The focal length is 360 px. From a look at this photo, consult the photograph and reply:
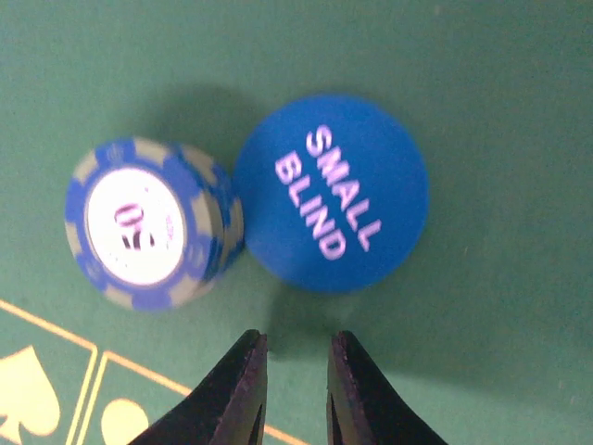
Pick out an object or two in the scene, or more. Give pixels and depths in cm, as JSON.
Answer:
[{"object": "blue disc", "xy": [331, 192], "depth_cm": 8.8}]

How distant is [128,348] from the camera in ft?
0.357

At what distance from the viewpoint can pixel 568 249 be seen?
8.5 cm

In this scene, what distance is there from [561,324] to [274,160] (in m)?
0.080

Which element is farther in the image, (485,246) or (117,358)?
(117,358)

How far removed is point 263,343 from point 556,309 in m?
0.071

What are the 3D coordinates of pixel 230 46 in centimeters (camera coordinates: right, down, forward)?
(-1.7, -4.4, 9.1)

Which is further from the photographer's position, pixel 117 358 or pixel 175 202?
pixel 117 358

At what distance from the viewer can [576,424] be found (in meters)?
0.090

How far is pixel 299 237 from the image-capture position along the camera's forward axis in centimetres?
9.2

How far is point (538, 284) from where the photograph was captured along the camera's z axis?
8.7 cm

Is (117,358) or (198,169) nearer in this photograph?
(198,169)

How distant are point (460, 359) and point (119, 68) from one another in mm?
118

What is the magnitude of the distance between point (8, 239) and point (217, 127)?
76mm

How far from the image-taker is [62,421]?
0.117m

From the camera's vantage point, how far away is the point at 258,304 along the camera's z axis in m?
0.100

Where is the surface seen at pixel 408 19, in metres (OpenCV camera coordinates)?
(0.026, -0.047, 0.083)

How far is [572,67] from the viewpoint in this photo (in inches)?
3.12
